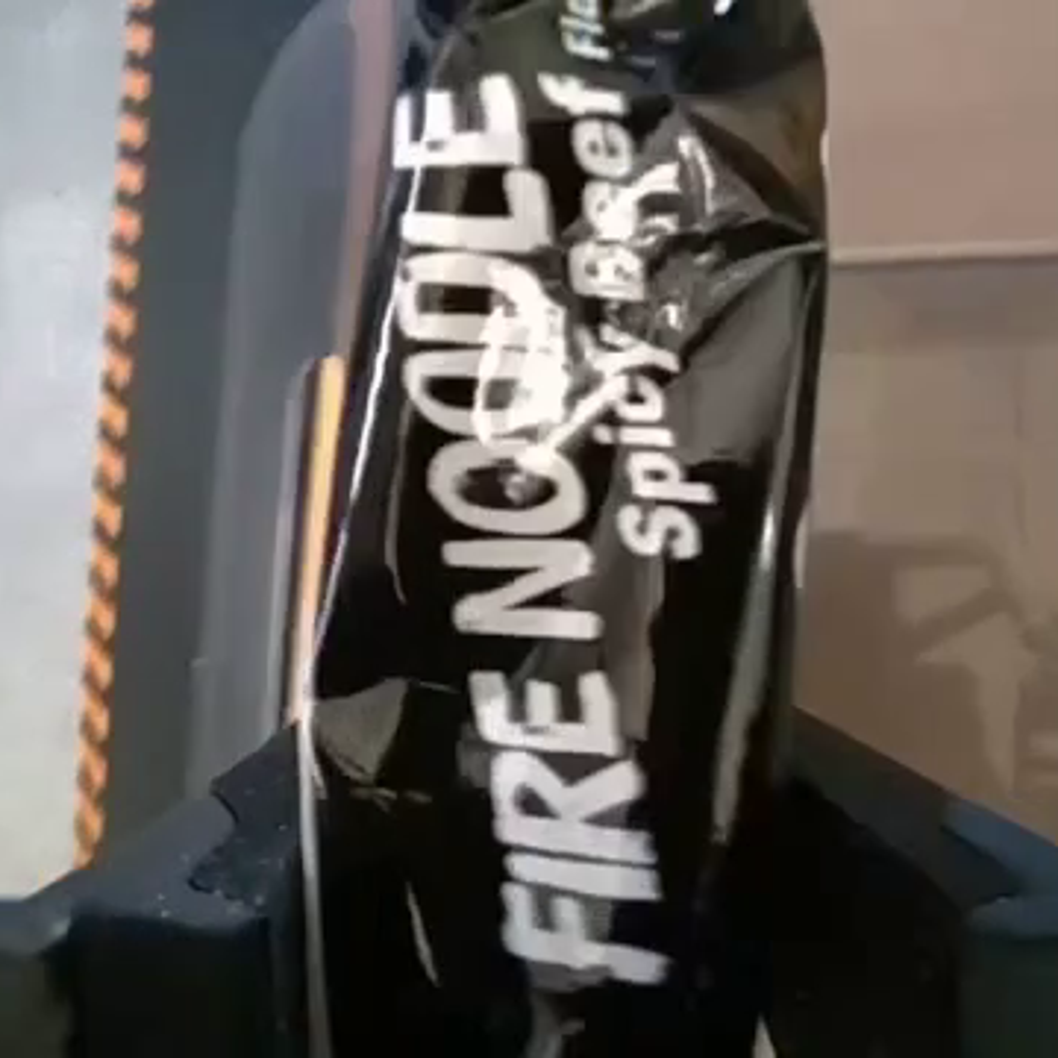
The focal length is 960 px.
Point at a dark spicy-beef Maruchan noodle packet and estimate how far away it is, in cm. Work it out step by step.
Position in the image: (551, 659)
Edges: (345, 508), (793, 548)
Size in pixels = sqrt((793 - 345)^2 + (548 - 508)^2) = 450 px
True size ≈ 3.2 cm
Depth = focal length * true size / size in pixels = 960 * 3.2 / 450 = 6.8 cm
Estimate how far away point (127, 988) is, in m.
0.040
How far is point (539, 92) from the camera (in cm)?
6.9
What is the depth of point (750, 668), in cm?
6.7
